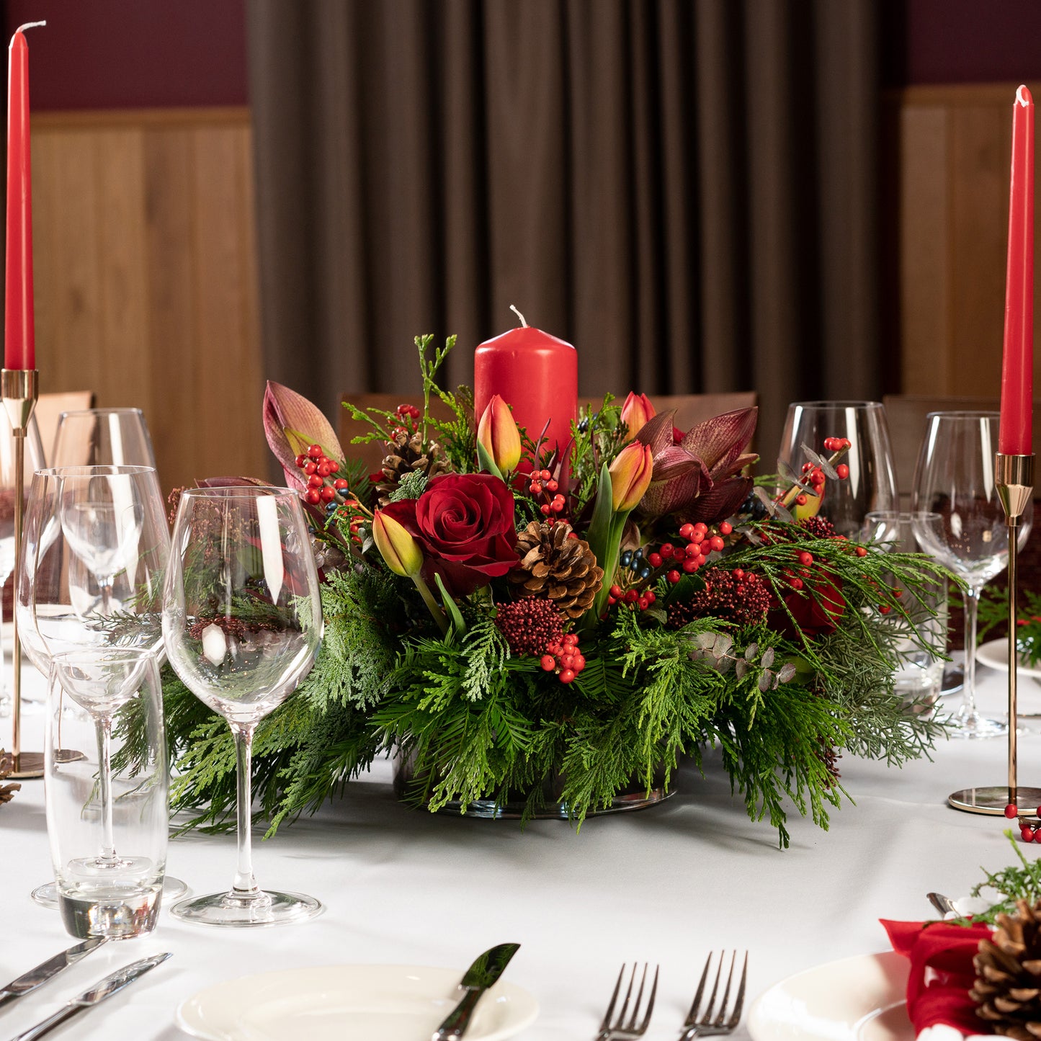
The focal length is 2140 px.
The estimated depth of the floral centerpiece from the camera is 1.3 m.
Depth comparison of the red napkin and the berry sprig at (329, 488): the farther is the berry sprig.
